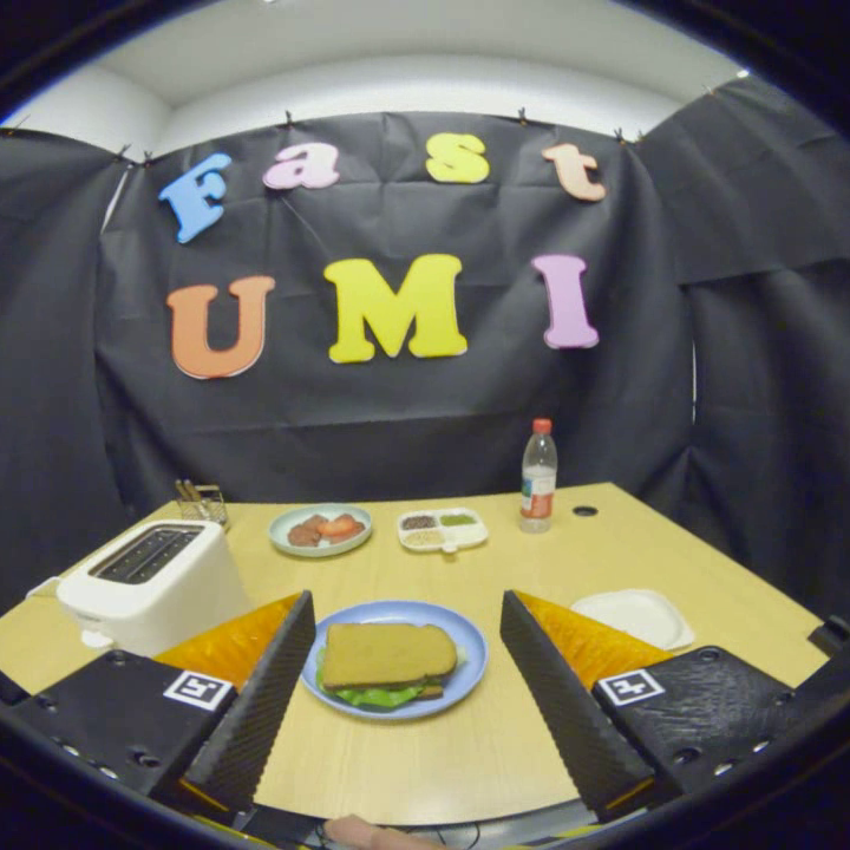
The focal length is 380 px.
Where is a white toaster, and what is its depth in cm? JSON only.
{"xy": [154, 588], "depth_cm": 24.0}
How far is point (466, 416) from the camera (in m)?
0.96
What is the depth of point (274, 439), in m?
0.93
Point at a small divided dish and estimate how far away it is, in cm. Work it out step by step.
Position in the image: (442, 529)
Endpoints: (398, 534), (487, 527)
Size in the image = √((487 - 398)² + (534 - 527)²) = 89 px
True size ≈ 16.7 cm
Distance = focal length · true size / size in the image = 380 · 16.7 / 89 = 71.3 cm
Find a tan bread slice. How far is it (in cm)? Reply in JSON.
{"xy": [379, 653], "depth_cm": 29.9}
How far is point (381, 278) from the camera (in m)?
0.90
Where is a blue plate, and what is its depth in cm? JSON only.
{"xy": [394, 609], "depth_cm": 41.7}
